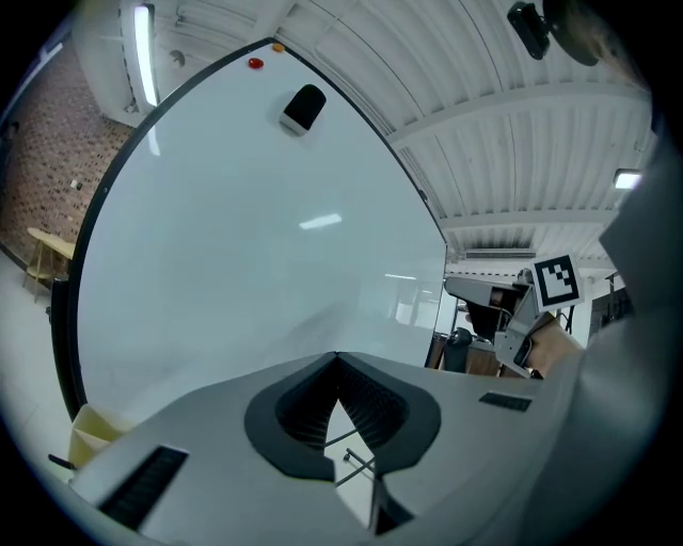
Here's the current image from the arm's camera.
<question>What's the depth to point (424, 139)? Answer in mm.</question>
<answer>around 1178 mm</answer>
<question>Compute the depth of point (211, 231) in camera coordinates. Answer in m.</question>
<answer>around 0.168 m</answer>
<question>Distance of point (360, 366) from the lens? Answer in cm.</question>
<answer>around 8.2 cm</answer>
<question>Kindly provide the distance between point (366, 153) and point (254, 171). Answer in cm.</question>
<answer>around 29.3 cm</answer>
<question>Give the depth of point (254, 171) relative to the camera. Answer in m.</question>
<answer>around 0.194 m</answer>
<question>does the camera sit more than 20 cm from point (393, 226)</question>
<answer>yes</answer>
